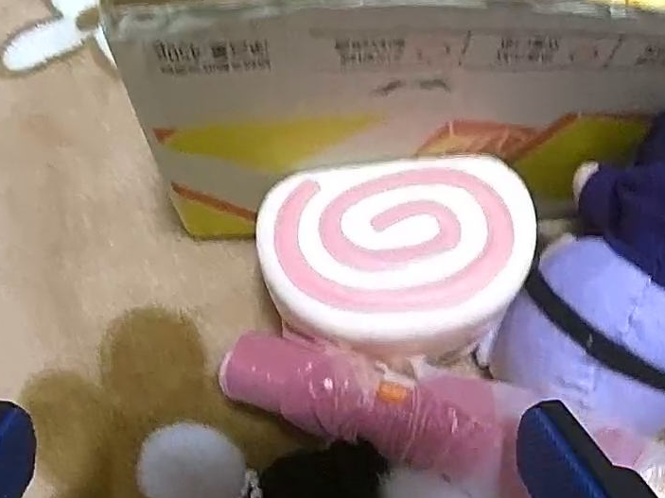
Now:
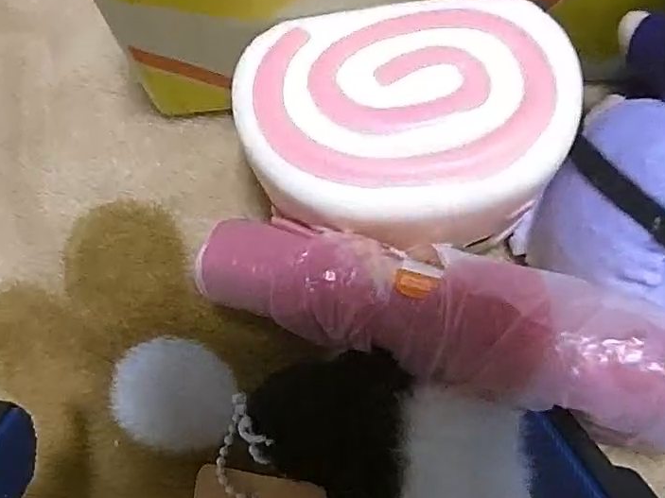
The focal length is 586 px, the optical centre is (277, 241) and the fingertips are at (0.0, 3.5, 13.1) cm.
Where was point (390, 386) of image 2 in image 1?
[373, 467]
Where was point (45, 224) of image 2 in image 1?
[84, 322]
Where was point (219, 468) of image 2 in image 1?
out of view
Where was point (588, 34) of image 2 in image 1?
[549, 181]
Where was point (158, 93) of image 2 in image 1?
[189, 217]
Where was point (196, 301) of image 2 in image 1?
[213, 395]
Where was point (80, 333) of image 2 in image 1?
[113, 416]
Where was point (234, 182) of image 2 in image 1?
[249, 297]
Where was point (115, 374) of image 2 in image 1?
[142, 452]
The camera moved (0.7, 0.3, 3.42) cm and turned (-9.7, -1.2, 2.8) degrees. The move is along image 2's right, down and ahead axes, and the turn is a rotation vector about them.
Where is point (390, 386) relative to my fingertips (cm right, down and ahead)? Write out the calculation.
Same point in image 1: (373, 467)
Lens distortion: too large to triangulate
Depth by eye ~ 11.1 cm
Right of the camera ~ 2.2 cm
Down from the camera ~ 2.9 cm
From the fingertips = (right, down, depth) - fingertips = (2.2, 2.9, 11.1) - (0.0, 3.5, 13.1) = (2.2, -0.6, -2.0) cm
Is that point where the fingertips would close? maybe
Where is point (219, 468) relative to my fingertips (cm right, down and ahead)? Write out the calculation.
Same point in image 1: out of view, so can't triangulate
Depth by eye ~ 13.7 cm
Right of the camera ~ -1.4 cm
Down from the camera ~ 5.6 cm
From the fingertips = (right, down, depth) - fingertips = (-1.4, 5.6, 13.7) - (0.0, 3.5, 13.1) = (-1.4, 2.1, 0.6) cm
Is that point where the fingertips would close? no
